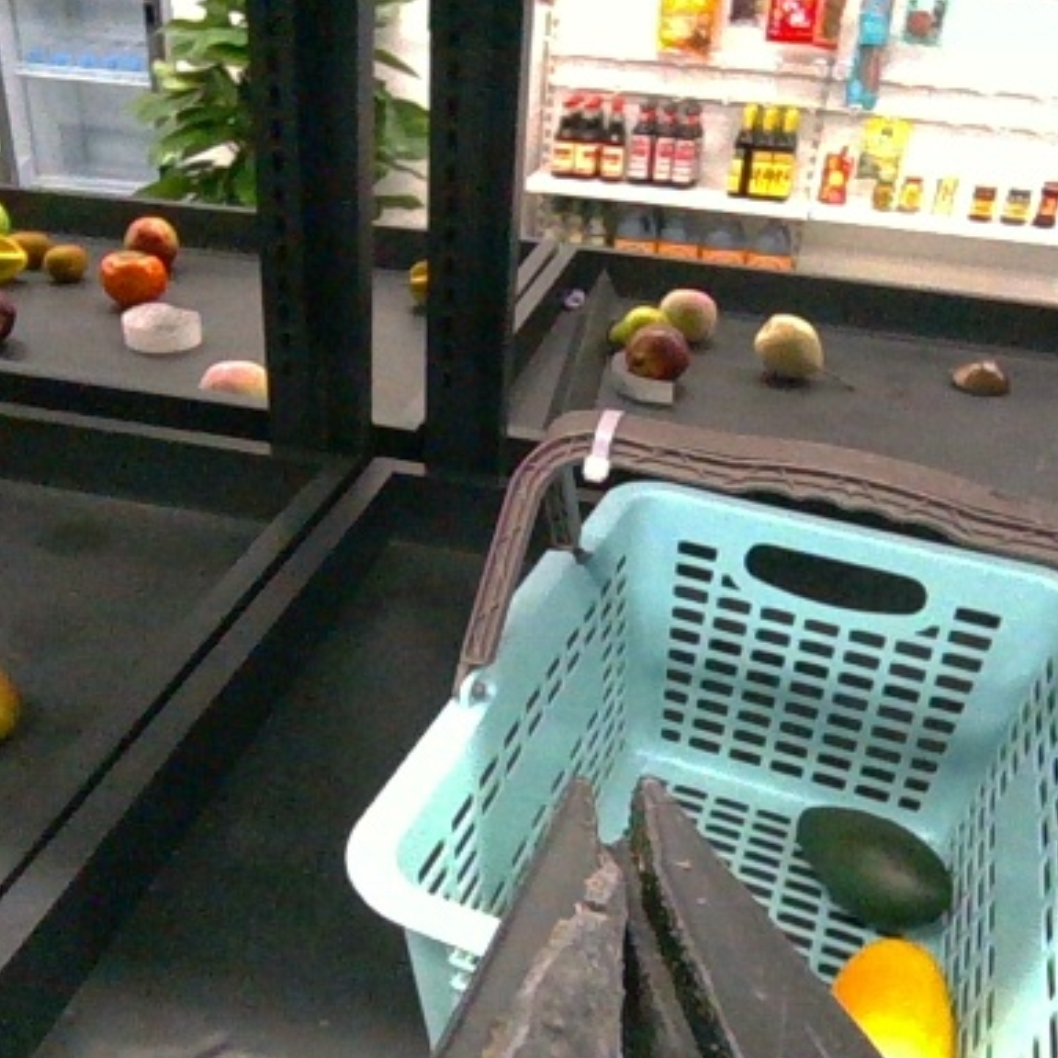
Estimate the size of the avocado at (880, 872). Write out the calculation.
Actual span: about 9.6 cm
Opposite edges: (799, 818), (943, 914)
Apparent span = sqrt((943 - 799)^2 + (914 - 818)^2) = 173 px
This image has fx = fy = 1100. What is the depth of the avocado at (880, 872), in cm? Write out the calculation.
Distance from the camera = focal length * actual span / apparent span = 1100 * 9.6 / 173 = 61.0 cm
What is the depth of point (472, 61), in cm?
81.8
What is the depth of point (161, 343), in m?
1.385
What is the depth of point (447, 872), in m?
0.470
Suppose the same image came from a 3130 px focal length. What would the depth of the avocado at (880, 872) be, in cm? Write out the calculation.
Distance from the camera = focal length * actual span / apparent span = 3130 * 9.6 / 173 = 173.7 cm
